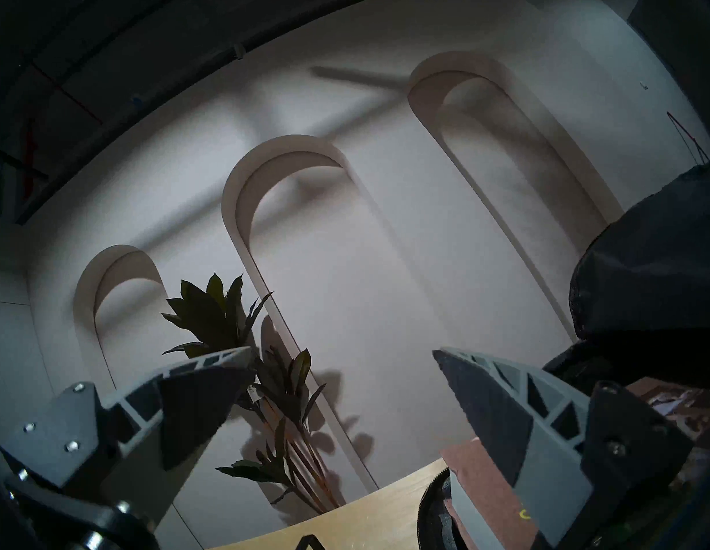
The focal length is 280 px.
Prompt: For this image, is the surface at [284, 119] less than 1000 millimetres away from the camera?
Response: no

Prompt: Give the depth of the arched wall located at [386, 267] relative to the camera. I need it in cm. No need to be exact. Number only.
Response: 164

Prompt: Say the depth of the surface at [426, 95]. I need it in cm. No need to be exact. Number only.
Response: 180

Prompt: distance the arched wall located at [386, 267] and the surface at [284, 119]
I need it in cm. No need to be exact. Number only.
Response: 110

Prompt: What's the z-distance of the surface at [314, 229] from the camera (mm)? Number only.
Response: 1706

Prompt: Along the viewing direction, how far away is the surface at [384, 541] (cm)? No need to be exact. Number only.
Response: 27

